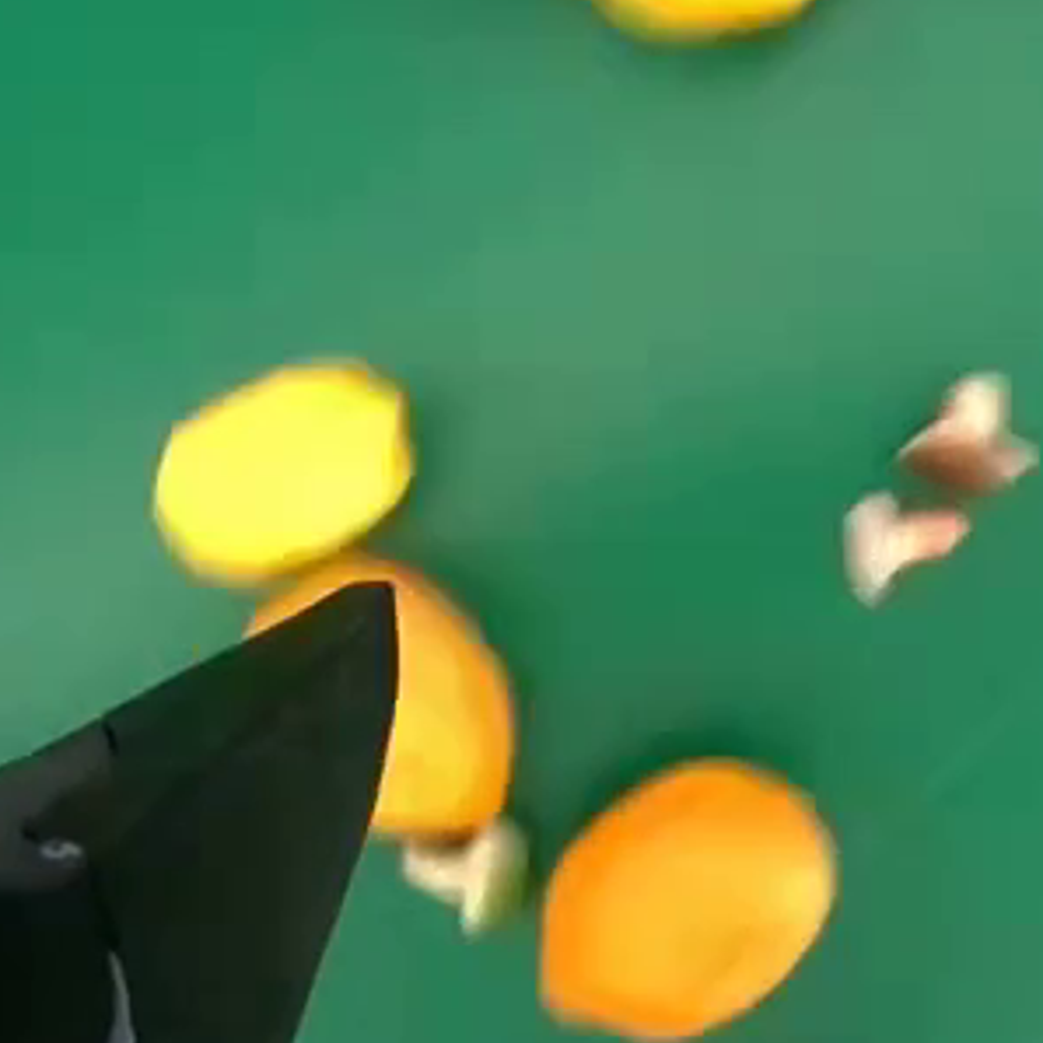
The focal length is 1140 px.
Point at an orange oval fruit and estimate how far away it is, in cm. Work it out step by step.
Position in the image: (698, 876)
Edge pixels: (595, 821), (766, 992)
Apparent size = √((766 − 595)² + (992 − 821)²) = 242 px
True size ≈ 5.6 cm
Distance from the camera = focal length × true size ÷ apparent size = 1140 × 5.6 ÷ 242 = 26.4 cm
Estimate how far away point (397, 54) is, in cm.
31.1
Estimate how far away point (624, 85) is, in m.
0.308
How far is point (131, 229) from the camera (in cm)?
31.8
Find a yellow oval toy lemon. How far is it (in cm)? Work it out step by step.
Position in the image: (285, 470)
Edge pixels: (159, 518), (404, 424)
Apparent size = √((404 − 159)² + (518 − 424)²) = 262 px
True size ≈ 6.5 cm
Distance from the camera = focal length × true size ÷ apparent size = 1140 × 6.5 ÷ 262 = 28.3 cm
